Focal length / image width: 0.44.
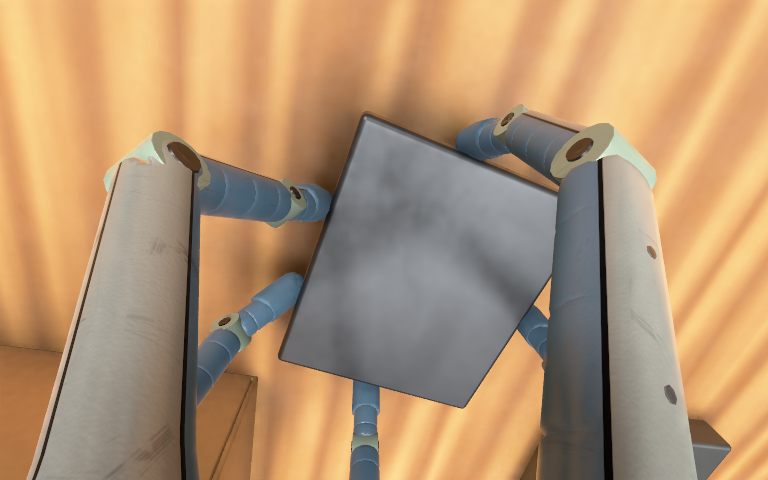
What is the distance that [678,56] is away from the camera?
0.492 feet

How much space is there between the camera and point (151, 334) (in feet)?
0.145

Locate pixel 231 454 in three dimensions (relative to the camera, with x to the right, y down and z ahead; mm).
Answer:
(-76, 107, 174)

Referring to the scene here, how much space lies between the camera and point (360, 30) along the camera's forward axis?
142mm

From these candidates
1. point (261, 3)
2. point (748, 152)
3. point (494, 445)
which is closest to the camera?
point (261, 3)

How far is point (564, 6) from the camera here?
0.464 feet

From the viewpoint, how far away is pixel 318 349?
0.579ft

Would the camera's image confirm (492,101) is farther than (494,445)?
No

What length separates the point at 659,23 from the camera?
145mm

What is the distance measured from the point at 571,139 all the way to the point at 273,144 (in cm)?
12.5

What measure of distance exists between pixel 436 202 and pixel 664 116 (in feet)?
0.376

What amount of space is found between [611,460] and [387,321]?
0.455 feet

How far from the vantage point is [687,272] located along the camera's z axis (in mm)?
194

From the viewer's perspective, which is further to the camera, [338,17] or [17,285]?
[17,285]

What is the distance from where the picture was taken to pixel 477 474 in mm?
256

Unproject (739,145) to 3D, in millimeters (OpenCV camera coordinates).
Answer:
(170, -45, 166)

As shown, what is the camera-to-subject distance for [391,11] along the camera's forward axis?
14.0cm

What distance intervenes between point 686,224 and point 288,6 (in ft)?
0.715

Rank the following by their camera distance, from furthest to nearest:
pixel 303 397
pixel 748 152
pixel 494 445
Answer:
1. pixel 494 445
2. pixel 303 397
3. pixel 748 152

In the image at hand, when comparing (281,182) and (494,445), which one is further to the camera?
(494,445)

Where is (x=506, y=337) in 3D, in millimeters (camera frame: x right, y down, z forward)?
(63, 50, 178)

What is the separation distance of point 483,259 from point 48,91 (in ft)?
0.659

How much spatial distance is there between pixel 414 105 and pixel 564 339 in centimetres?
13.0
